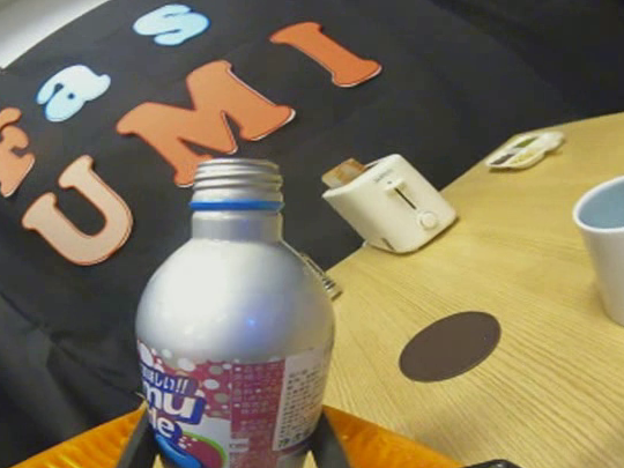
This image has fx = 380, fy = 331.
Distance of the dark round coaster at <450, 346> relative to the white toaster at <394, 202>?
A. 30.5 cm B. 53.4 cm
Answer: A
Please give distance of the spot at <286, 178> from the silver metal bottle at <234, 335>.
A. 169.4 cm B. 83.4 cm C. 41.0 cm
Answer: B
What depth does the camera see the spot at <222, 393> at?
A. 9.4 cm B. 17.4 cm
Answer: A
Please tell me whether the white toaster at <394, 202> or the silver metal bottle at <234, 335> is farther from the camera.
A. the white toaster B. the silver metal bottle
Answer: A
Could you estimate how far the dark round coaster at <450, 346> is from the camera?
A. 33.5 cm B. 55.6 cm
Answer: A
